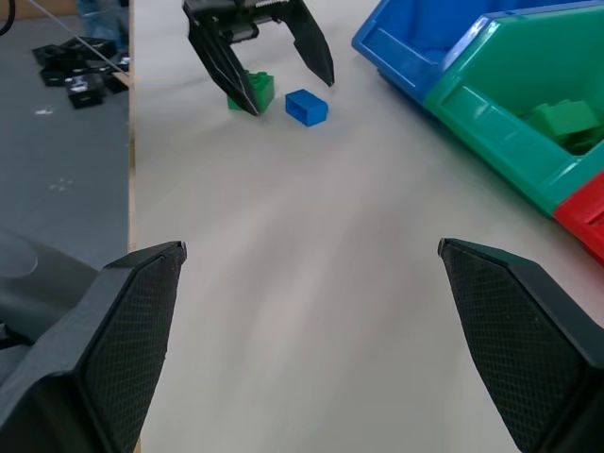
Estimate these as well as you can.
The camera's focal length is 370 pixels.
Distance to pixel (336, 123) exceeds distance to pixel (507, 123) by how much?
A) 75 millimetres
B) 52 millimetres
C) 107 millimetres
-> A) 75 millimetres
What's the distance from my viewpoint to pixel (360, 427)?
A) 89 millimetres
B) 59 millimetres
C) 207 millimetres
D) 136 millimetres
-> D) 136 millimetres
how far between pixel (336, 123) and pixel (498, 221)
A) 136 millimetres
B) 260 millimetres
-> A) 136 millimetres
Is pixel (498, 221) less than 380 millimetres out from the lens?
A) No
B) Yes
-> B) Yes
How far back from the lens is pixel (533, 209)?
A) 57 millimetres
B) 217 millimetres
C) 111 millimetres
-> B) 217 millimetres
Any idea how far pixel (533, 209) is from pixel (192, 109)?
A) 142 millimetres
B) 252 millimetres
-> B) 252 millimetres
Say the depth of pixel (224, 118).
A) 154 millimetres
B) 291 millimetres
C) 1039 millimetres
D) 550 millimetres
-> B) 291 millimetres
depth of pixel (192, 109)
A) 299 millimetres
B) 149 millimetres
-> A) 299 millimetres
